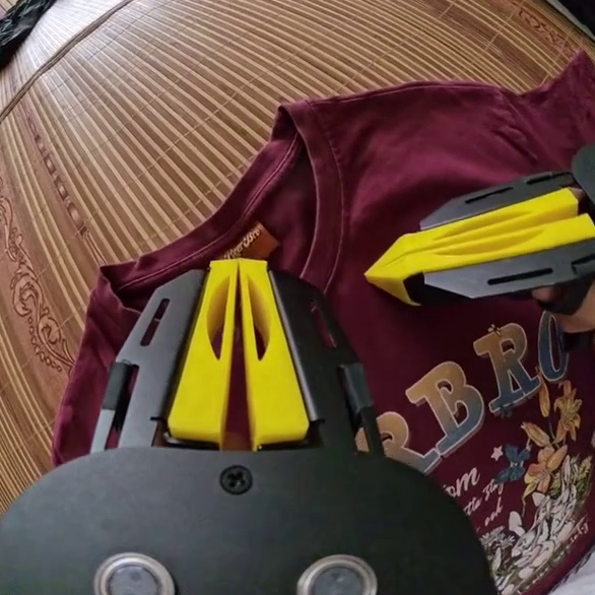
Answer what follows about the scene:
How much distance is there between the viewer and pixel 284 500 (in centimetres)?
4.9

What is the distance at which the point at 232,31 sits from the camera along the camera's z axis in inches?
9.07

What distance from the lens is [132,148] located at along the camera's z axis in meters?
0.222

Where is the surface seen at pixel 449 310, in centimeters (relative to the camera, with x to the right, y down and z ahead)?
(11.5, 1.2, 20.6)

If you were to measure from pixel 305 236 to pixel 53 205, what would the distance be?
0.270m

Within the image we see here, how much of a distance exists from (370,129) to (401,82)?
2.98 inches

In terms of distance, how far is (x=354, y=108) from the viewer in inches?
8.31

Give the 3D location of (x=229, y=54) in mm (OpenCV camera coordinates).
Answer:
(-59, -256, 226)

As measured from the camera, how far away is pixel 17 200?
0.726 ft

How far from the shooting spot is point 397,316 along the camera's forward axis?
207 mm

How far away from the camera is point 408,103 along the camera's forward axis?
213 millimetres

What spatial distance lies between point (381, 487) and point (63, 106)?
1.502 ft

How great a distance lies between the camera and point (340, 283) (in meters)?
0.209

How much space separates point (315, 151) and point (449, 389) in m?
0.208

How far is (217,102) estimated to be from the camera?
8.78 inches

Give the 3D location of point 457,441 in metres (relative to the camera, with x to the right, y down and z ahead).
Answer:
(0.131, 0.115, 0.200)

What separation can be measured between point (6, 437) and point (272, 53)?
0.541m

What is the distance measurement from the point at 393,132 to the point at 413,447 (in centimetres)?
24.8
